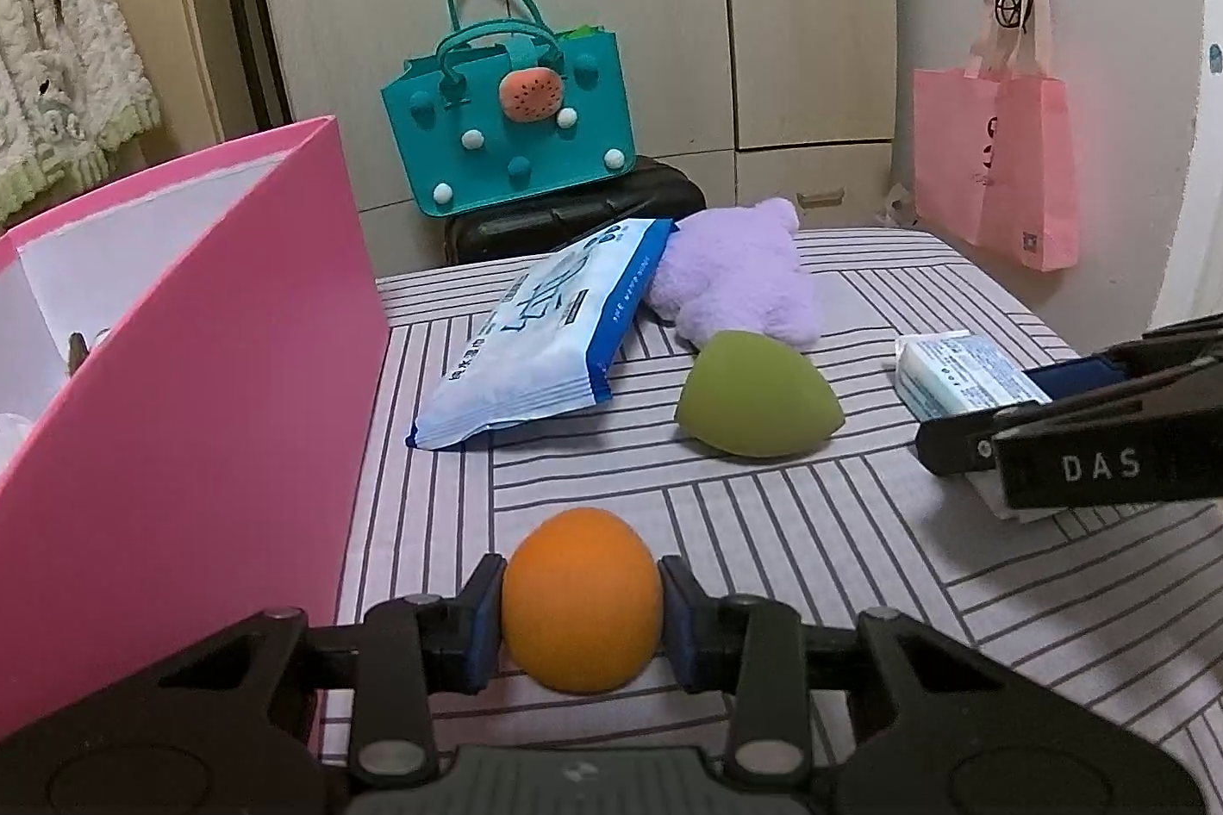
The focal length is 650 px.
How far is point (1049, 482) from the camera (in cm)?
11.9
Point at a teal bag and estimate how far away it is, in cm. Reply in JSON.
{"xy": [524, 113], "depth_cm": 69.4}
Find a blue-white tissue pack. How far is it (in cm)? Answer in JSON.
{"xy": [543, 350], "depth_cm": 19.9}
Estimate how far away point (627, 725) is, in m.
0.138
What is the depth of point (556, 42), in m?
0.663
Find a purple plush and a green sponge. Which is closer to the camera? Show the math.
Purple plush: at (730, 269), depth ≈ 24.5 cm
Green sponge: at (753, 397), depth ≈ 19.2 cm
Depths: 19.2 < 24.5
Answer: green sponge
